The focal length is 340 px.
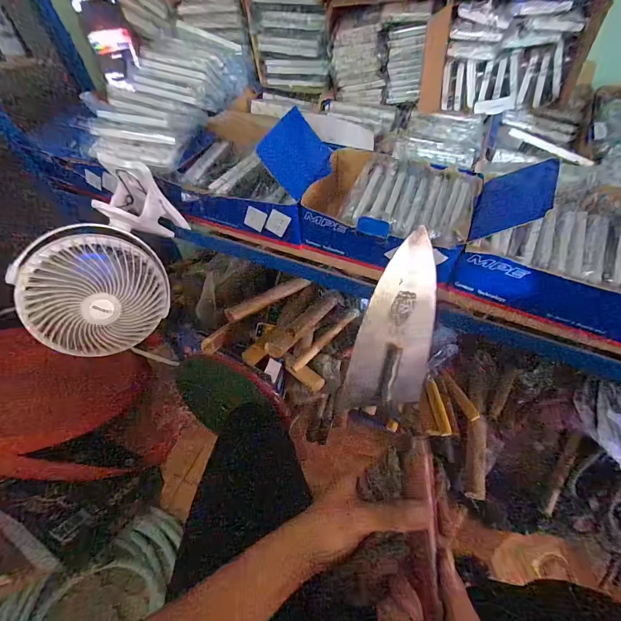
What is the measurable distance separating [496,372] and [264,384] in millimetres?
612

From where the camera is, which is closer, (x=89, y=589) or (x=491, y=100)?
(x=491, y=100)

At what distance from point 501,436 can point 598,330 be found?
0.585 meters

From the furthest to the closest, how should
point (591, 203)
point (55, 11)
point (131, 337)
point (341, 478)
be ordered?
point (55, 11) → point (131, 337) → point (591, 203) → point (341, 478)

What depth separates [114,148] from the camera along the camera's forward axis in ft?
1.680

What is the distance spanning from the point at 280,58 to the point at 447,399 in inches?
32.42

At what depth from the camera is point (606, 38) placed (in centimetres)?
62.0

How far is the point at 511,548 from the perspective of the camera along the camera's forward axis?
2.797ft

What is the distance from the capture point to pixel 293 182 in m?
0.448

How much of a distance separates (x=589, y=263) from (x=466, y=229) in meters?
0.134

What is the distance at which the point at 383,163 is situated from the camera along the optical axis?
502 mm

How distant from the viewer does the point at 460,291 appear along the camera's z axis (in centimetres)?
45.0

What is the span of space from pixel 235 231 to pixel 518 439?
84.9 cm

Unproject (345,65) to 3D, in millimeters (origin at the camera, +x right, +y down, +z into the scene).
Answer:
(57, -404, 559)

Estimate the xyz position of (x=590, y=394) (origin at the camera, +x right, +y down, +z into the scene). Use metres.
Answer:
(0.639, 0.191, 0.774)

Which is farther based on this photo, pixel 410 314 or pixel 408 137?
pixel 408 137

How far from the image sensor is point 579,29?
1.465 ft

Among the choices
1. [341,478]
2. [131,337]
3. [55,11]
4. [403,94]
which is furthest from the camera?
[55,11]

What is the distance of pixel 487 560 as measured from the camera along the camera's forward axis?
2.864ft

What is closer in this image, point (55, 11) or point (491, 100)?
point (491, 100)

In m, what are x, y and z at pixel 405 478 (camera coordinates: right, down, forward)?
(0.077, 0.138, 0.277)

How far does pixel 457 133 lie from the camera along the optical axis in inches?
21.80

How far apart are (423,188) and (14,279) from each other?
54.1 cm
